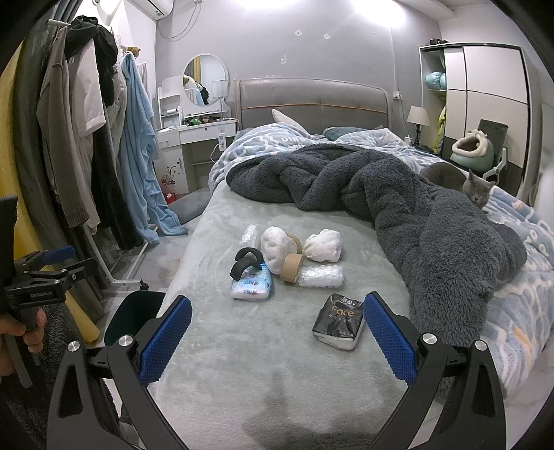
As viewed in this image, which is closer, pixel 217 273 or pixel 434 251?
pixel 434 251

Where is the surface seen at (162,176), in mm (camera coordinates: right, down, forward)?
(-1016, -506, 1659)

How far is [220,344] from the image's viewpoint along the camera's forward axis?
229 mm

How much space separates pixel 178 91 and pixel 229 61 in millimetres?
561

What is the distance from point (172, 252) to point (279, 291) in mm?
1067

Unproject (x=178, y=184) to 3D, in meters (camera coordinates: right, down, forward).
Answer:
(-0.884, -0.437, 1.731)

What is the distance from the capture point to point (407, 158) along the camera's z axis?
3.163 feet

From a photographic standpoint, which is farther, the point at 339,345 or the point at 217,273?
the point at 217,273

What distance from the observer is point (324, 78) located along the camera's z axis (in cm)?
164.4

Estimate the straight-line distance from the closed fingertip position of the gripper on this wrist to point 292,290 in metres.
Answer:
0.19

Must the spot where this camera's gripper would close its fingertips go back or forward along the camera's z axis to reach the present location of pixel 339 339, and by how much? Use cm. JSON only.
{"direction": "forward", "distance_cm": 8.4}

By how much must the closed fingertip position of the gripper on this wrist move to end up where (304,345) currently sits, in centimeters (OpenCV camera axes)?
(3.2, 9.7, 9.7)

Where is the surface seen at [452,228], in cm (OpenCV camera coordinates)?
(21.9, -0.6, 19.9)

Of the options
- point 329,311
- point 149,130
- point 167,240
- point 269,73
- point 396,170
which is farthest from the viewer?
point 269,73

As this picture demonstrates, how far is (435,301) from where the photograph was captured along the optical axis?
0.17 m

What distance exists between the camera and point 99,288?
79.5cm

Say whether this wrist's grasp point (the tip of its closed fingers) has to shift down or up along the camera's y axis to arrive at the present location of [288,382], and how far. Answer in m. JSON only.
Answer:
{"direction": "down", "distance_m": 0.121}

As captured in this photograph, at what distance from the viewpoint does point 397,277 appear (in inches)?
12.29

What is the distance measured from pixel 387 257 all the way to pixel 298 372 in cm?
27.1

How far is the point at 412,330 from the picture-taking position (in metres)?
0.07

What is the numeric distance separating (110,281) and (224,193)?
0.79m

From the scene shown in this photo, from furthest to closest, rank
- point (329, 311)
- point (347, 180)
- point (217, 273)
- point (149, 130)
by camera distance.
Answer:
1. point (149, 130)
2. point (347, 180)
3. point (217, 273)
4. point (329, 311)

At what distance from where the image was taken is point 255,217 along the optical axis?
0.53 meters

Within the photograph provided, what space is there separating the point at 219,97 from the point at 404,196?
177.6cm

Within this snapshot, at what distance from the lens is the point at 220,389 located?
0.17 m

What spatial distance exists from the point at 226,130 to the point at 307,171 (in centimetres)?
130.7

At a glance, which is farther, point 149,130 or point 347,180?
point 149,130
